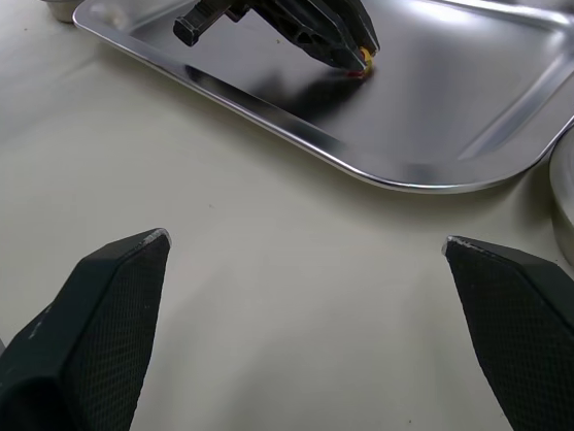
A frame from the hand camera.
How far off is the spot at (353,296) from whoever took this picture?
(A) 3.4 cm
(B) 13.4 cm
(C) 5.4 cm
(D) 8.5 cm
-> (B)
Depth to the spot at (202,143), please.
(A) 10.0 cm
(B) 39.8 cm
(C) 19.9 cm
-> (C)
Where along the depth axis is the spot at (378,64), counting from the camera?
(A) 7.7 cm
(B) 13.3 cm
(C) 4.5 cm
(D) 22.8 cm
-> (D)
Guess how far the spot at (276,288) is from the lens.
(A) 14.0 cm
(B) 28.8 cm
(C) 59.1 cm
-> (A)
